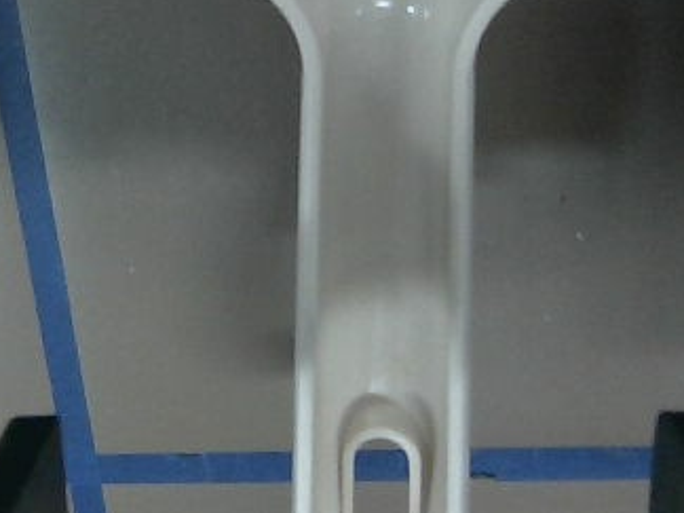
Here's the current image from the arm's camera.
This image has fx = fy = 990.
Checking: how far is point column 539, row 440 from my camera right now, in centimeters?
about 26.7 cm
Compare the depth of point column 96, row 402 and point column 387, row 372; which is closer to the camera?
point column 387, row 372
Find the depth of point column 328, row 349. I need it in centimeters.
about 20.0 cm
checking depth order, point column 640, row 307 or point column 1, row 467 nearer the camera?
point column 1, row 467
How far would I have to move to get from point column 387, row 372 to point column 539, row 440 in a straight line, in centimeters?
about 8.2 cm
